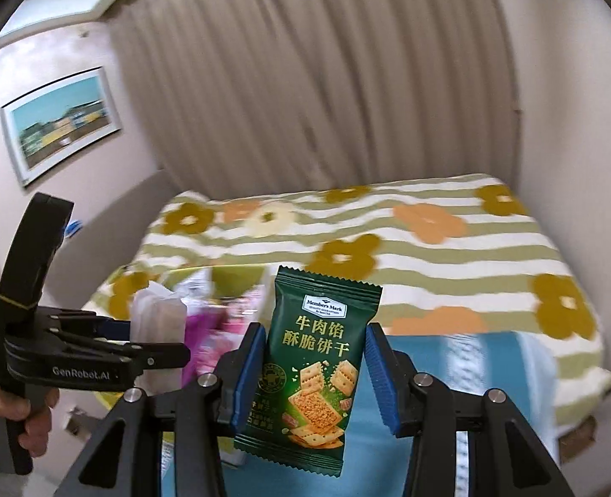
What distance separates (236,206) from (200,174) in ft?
1.34

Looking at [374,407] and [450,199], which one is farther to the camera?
[450,199]

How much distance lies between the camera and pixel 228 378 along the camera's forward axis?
0.08 metres

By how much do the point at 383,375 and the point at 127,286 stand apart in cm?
113.3

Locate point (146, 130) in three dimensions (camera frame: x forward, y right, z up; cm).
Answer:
(133.9, -103.8, 78.7)

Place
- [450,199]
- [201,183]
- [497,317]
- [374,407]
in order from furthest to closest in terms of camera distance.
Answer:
[201,183] → [450,199] → [497,317] → [374,407]

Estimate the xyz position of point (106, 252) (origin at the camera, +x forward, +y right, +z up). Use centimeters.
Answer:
(105.9, -104.0, -0.1)

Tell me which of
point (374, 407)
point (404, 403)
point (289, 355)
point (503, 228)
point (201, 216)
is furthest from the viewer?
point (201, 216)

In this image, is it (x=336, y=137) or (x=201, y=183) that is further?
(x=201, y=183)

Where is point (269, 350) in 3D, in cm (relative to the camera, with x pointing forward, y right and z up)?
(10.8, -1.6, -4.5)

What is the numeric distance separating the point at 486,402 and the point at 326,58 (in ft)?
4.53

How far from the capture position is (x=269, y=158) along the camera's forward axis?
145.2cm

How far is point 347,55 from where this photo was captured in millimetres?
1013

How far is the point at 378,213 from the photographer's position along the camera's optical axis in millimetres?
936

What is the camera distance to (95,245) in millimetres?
1008

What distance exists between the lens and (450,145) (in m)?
1.17

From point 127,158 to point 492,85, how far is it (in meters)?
2.09

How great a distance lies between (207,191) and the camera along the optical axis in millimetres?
1607

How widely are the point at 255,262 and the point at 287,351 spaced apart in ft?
2.85

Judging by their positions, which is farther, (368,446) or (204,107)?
(204,107)

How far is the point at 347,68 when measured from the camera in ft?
3.43

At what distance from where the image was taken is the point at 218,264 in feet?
3.31

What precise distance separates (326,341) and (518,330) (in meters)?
0.62
